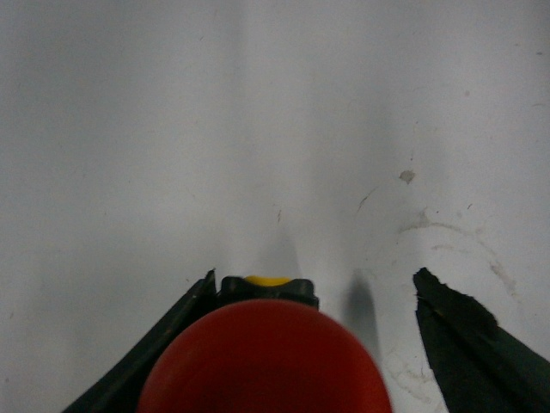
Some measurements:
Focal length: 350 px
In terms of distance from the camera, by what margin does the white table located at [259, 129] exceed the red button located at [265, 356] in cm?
~6.8 cm
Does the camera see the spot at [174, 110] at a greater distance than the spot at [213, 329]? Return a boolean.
true
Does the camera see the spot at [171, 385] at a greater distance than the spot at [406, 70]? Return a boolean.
false
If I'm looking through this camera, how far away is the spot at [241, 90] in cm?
~13.4 cm
